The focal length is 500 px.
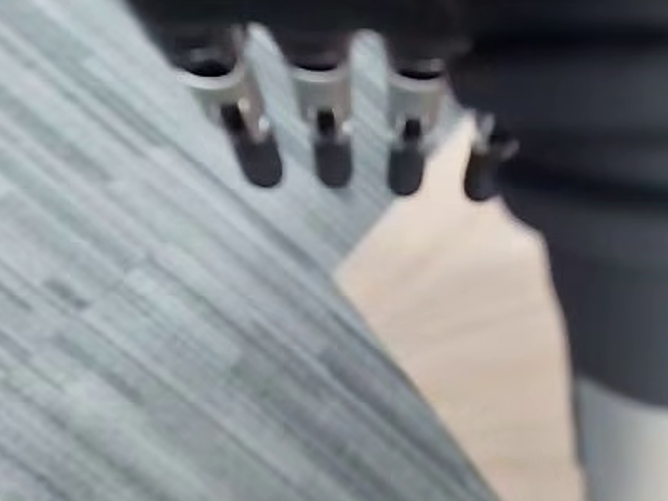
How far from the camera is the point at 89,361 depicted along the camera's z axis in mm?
555

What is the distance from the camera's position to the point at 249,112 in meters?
0.139

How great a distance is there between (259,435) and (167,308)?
17.6 centimetres

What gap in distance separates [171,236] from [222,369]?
0.171m

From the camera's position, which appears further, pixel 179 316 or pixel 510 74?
pixel 179 316

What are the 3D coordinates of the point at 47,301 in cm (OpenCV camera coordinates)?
(-29.3, 5.4, 56.7)

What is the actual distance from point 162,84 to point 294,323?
14.14 inches

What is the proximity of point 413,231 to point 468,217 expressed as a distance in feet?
0.228

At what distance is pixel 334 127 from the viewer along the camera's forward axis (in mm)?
149

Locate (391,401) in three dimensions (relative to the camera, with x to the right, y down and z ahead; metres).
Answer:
(0.072, 0.190, 0.621)

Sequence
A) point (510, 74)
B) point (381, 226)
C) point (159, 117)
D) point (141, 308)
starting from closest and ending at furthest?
point (510, 74)
point (381, 226)
point (141, 308)
point (159, 117)

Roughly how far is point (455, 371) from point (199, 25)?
1.506 feet

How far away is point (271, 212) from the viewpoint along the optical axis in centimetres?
68.1

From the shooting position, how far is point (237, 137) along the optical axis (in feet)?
0.495

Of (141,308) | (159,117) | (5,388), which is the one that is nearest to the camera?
(5,388)

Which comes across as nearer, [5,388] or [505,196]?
[505,196]

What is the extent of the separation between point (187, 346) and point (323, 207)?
25.2 centimetres

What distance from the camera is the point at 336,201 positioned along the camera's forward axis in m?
0.715

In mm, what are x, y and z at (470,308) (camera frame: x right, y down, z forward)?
(116, 49, 417)

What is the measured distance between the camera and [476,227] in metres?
0.359

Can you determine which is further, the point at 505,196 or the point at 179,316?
the point at 179,316

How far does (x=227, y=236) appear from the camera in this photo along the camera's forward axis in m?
0.652

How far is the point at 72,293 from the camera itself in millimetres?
578
